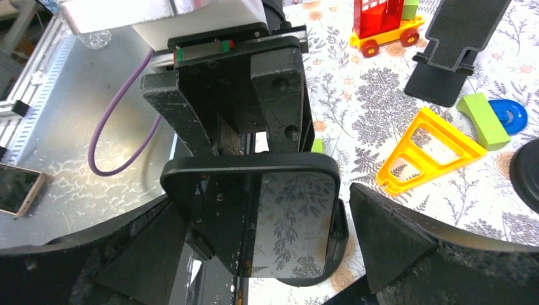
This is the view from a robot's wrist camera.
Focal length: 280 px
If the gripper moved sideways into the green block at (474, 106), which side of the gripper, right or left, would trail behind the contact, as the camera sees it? Left
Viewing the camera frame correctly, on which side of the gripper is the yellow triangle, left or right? Right
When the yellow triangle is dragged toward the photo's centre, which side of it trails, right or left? Right
